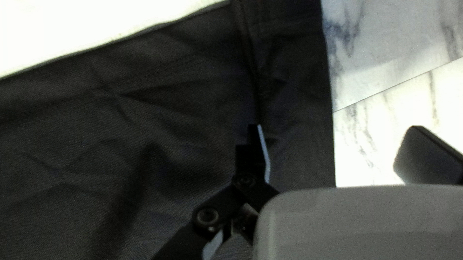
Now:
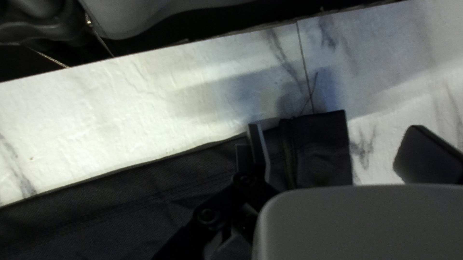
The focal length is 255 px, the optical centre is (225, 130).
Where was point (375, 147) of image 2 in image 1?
[362, 30]
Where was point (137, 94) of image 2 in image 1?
out of view
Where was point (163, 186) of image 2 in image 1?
[108, 78]
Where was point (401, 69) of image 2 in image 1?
out of view
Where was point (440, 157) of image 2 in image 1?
on the gripper
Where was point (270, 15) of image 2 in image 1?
out of view
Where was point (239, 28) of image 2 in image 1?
out of view
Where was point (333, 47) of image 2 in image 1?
out of view
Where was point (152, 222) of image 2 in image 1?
[102, 119]
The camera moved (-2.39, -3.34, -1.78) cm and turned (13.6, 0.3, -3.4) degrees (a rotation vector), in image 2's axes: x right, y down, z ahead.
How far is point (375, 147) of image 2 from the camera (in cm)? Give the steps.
Same point in image 1: (362, 30)
Lens distortion: small
Without the rotation = (362, 30) rotated by (-13.6, -0.3, 3.4) degrees = (356, 103)
Parallax in y = 103 - 147 = -44 px
Pixels from centre = 103 - 130 = -27 px
Depth = (focal length * move down - pixels from centre * move ahead) / parallax = (255 * (-3.34) - (-27) * (-1.78)) / (-44) = (-851.7 - 48.06) / (-44) = -899.76 / (-44) = 20.4 cm
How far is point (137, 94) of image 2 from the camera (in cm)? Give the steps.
Same point in image 1: out of view, so can't triangulate
Depth by eye: about 15.0 cm
